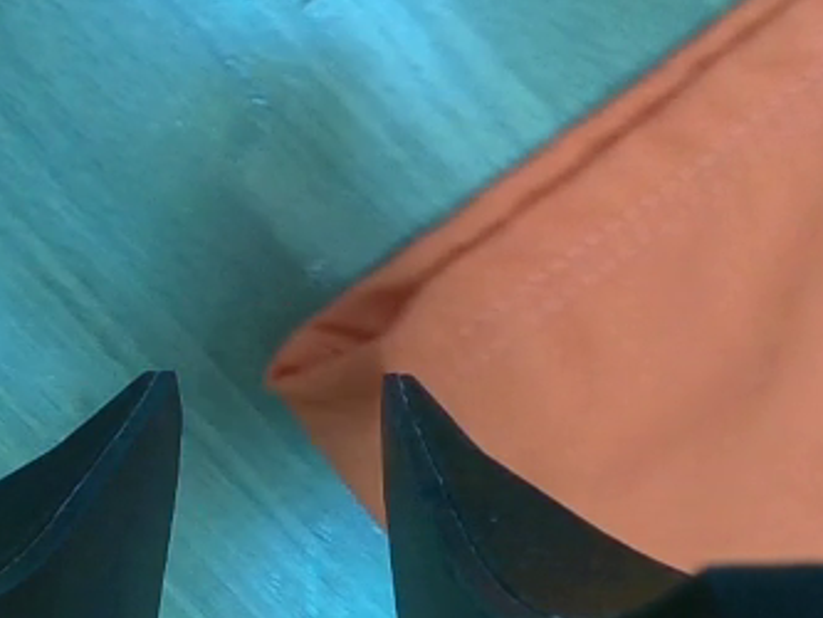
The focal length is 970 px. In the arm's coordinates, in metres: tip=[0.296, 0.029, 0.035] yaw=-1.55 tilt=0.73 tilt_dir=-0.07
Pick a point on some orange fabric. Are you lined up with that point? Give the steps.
Orange fabric: pixel (782, 310)
Where the gripper would land if lowered straight down: (271, 366)
Gap right in the picture ≈ 0.091 m
Gap up in the picture ≈ 0.009 m
Picture right, in the arm's axes = (cos(yaw), sin(yaw)) = (cos(-1.55), sin(-1.55)) = (0.021, -1.000)
Picture up, in the arm's axes = (-sin(yaw), cos(yaw)) = (1.000, 0.021)
Move = gap right · picture right + gap up · picture up = 0.091 · (0.021, -1.000) + 0.009 · (1.000, 0.021) = (0.011, -0.091) m
Goal = tip + move = (0.296, 0.029) + (0.011, -0.091) = (0.307, -0.062) m
Distance to move = √(0.011² + (-0.091)²) = 0.092 m
Lined up (within 0.02 m)? 0.092 ≥ 0.02, so no
